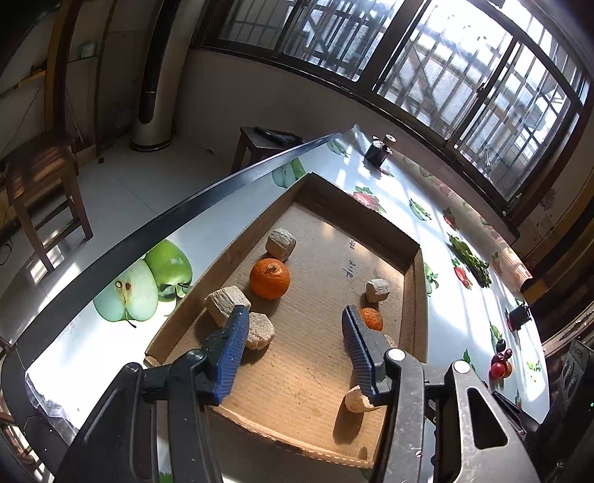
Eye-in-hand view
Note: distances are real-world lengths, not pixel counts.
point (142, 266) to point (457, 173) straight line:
1.437 m
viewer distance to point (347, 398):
0.154 m
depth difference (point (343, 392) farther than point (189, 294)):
0.023 m
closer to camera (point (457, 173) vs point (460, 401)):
point (460, 401)
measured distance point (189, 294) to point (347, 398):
0.149 m
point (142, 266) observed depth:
0.152 m
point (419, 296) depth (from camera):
0.249 m
